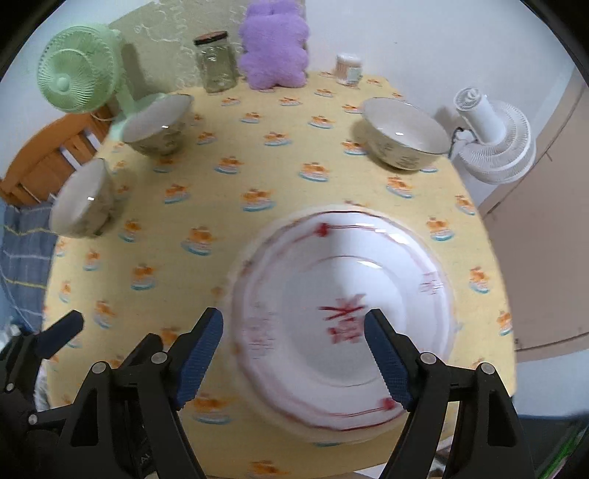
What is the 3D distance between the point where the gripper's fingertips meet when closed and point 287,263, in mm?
64

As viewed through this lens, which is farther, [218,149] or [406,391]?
[218,149]

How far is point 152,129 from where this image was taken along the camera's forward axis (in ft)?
0.941

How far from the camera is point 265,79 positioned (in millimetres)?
352

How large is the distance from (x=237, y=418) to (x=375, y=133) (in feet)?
1.095

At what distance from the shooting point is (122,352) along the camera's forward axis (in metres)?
0.188

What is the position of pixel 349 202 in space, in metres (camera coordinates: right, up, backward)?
(0.067, 0.059, -0.259)

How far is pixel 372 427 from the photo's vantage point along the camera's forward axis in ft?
0.419

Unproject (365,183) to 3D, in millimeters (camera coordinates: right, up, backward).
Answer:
(92, 89, -271)

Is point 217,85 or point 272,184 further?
point 217,85

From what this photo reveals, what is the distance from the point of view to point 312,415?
0.137 m

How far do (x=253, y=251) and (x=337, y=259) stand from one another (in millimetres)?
74

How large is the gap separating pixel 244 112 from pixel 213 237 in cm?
25.2

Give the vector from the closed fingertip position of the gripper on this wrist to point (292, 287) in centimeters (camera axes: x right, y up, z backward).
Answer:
(-0.2, 0.7, -6.1)

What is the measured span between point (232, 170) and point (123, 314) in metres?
0.230

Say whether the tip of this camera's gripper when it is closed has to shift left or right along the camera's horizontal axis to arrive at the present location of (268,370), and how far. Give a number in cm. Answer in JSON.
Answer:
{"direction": "left", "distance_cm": 1.9}

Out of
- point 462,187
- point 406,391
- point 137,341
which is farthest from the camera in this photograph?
point 462,187

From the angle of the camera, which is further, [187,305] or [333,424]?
[187,305]

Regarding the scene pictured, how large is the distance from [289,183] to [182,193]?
14.3 centimetres

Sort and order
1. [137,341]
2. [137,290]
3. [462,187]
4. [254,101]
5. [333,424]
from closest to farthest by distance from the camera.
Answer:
[333,424]
[137,341]
[137,290]
[462,187]
[254,101]

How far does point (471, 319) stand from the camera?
19.8cm

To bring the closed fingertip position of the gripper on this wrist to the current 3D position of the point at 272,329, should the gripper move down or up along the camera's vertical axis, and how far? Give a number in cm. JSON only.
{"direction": "down", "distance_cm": 2.3}

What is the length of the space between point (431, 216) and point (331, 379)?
229 millimetres

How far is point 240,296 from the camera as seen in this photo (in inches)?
6.83

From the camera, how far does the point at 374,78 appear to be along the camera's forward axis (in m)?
0.418

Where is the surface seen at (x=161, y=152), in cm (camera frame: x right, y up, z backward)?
(-19.5, 14.8, -27.1)

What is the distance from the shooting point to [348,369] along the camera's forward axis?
165 mm
